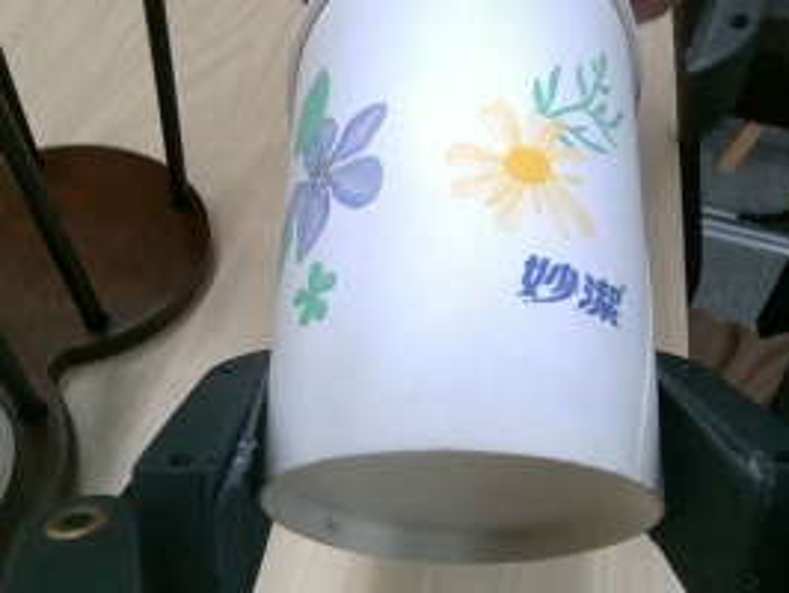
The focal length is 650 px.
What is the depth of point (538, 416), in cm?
6.7
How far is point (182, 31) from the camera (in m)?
0.35
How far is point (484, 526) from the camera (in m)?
0.09
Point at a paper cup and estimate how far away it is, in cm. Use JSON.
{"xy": [464, 407], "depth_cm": 6.7}
